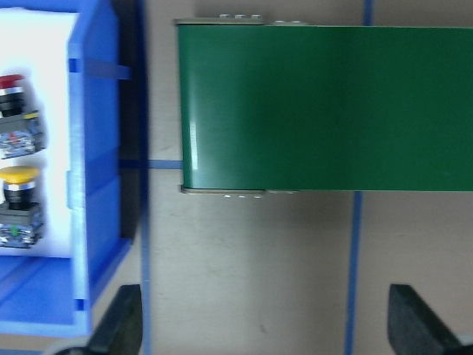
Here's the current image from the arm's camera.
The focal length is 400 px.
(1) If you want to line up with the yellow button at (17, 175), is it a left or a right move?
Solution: left
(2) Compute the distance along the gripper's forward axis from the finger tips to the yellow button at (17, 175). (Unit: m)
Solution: 0.233 m
